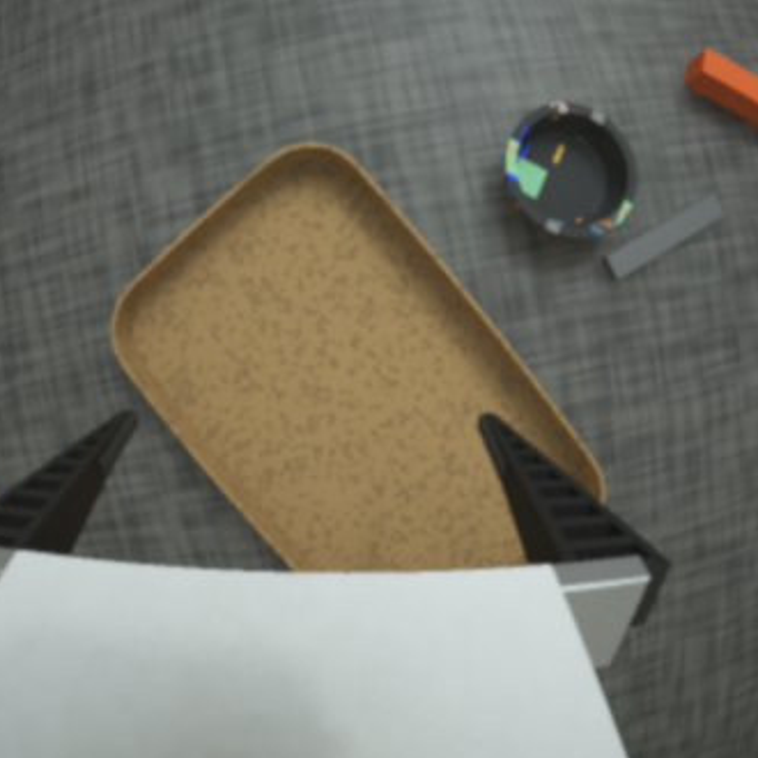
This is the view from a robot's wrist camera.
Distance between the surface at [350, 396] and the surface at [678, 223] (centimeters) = 15.6
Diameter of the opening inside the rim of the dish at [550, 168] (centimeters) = 4.6
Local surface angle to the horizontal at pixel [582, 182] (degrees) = 0
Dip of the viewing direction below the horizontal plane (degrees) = 83
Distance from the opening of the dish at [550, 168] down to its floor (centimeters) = 1.5
